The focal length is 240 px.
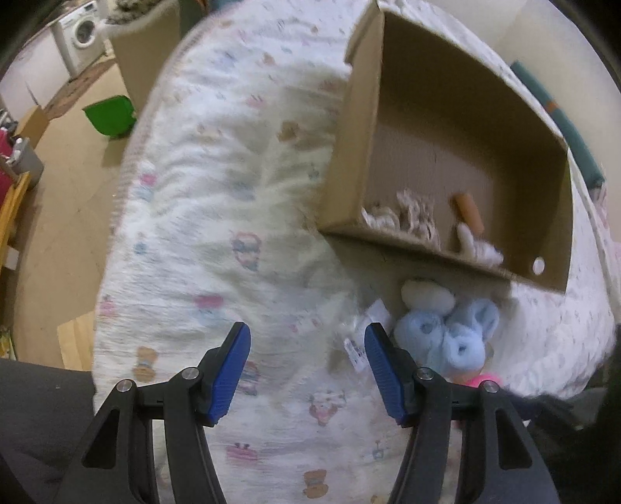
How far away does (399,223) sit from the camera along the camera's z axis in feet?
0.573

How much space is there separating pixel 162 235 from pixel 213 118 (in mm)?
128

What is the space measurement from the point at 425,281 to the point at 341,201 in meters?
0.090

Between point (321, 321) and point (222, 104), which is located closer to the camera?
point (321, 321)

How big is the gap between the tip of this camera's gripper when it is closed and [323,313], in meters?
0.042

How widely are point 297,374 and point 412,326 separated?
0.296 feet

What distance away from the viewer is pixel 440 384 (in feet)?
0.214

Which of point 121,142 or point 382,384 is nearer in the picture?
point 382,384

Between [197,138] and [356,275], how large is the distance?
0.188 m

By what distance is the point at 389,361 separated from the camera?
83 millimetres

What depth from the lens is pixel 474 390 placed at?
0.063 m

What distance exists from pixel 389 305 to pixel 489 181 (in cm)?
21.8

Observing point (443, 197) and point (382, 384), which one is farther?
point (443, 197)

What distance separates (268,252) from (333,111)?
189mm

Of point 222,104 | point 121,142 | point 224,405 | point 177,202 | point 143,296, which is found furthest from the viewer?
point 121,142

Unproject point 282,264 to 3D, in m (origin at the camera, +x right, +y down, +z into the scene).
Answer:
(-0.018, 0.001, 0.169)

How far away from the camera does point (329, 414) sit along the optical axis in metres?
0.152

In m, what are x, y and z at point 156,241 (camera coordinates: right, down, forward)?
(-0.112, -0.017, 0.152)

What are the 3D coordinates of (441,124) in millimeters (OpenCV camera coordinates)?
(154, -160, 210)

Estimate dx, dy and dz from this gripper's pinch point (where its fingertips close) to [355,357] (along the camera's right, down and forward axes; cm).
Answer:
(3.3, 2.9, 2.2)

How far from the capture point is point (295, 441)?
138 millimetres

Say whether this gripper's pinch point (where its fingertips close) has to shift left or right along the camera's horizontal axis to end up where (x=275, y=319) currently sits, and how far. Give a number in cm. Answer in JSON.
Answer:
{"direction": "left", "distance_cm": 2.2}

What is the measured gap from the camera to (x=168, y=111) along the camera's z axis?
0.596ft

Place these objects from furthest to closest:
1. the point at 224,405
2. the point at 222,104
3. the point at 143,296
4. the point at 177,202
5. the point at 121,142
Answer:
the point at 121,142, the point at 222,104, the point at 177,202, the point at 143,296, the point at 224,405

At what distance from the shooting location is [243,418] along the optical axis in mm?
142

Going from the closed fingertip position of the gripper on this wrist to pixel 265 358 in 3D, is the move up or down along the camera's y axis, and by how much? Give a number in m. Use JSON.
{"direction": "down", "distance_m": 0.033}

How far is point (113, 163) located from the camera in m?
0.672
